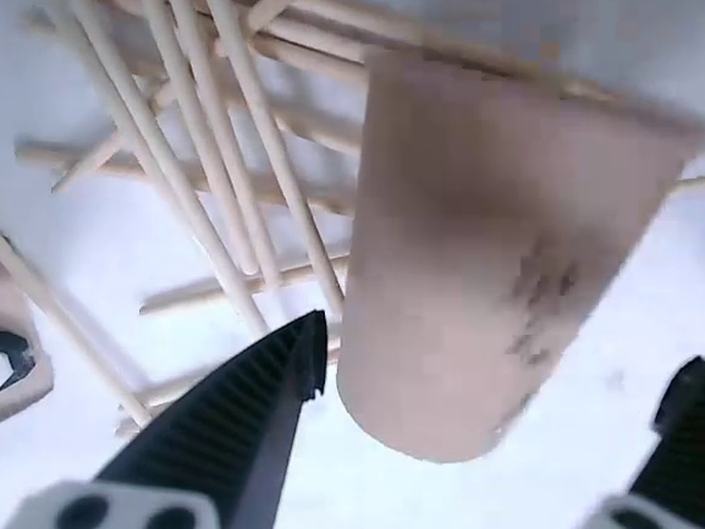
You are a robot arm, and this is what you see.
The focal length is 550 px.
Input: Estimate the camera's range to the spot at pixel (359, 16). [centimeters] Tell me briefly.
Output: Its depth is about 15.4 cm.
Input: camera to the spot at pixel (14, 391) distance pls
[centimeters] Tell me briefly.
Output: Around 21.7 cm.
Input: Depth to the spot at pixel (255, 220), please. [centimeters] Tell me briefly.
Output: 18.3 cm from the camera.
Input: the spot at pixel (270, 329) vs the spot at pixel (64, 83), which is further away
Tell me briefly.
Output: That's the spot at pixel (270, 329).
Input: depth from camera for the spot at pixel (56, 425)
[centimeters] Tell me briefly.
Output: About 22.7 cm from the camera.
Input: dist the spot at pixel (56, 425) to the spot at pixel (255, 220) (centimeters)? Tell me briefly.
Output: It's about 12.7 cm.
Input: Is the spot at pixel (211, 60) less than 10 cm out from the lens? Write 1 for yes and 0 for no.
Output: 0
Input: If you stretched a string from the spot at pixel (64, 83) straight to the spot at pixel (14, 391), how long would it be (centimeters)? Tell me briefly.
Output: Estimated: 12.5 cm.
